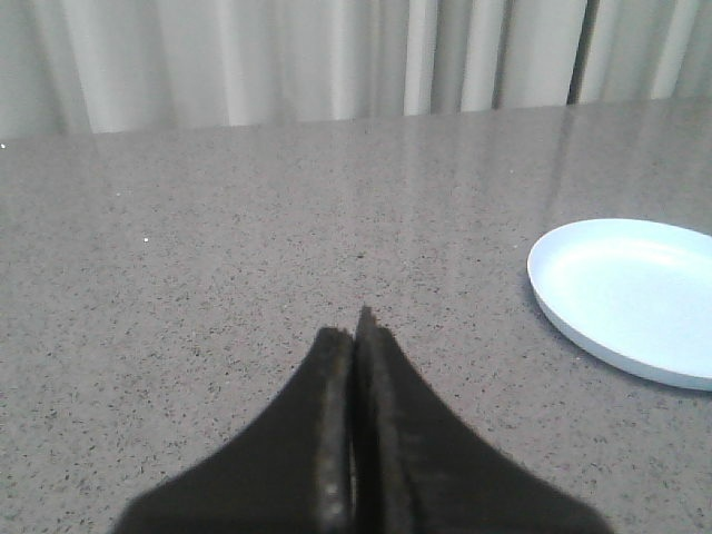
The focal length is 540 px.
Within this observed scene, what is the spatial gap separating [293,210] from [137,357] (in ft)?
0.715

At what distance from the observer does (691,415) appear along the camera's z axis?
31.4cm

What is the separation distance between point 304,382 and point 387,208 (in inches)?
17.45

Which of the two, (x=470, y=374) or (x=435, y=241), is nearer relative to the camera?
(x=470, y=374)

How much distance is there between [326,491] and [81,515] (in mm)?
262

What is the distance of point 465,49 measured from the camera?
75.0 cm

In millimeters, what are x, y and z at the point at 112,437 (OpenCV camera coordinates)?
(-135, 108, 304)

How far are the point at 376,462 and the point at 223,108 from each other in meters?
0.703

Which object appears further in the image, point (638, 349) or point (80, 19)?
point (80, 19)

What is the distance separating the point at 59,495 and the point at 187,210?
30.0 centimetres

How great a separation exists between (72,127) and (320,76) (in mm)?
335

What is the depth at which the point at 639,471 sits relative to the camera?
11.19 inches

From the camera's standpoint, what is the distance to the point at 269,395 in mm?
328

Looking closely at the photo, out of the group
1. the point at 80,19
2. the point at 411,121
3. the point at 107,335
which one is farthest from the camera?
the point at 411,121

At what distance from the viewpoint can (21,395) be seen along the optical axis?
331 mm

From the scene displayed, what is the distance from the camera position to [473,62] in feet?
2.480

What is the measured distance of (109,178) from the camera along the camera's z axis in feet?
1.955

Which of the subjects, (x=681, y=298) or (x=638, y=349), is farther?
(x=681, y=298)

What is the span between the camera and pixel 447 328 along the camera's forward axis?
379 mm

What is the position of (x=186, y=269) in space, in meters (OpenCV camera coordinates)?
(-0.139, 0.022, 0.444)

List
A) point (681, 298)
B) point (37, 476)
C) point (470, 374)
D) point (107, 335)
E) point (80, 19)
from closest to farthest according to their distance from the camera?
point (37, 476), point (470, 374), point (107, 335), point (681, 298), point (80, 19)

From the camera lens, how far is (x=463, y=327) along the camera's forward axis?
0.380m

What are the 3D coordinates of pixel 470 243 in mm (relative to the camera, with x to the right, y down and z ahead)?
(99, 1, 476)
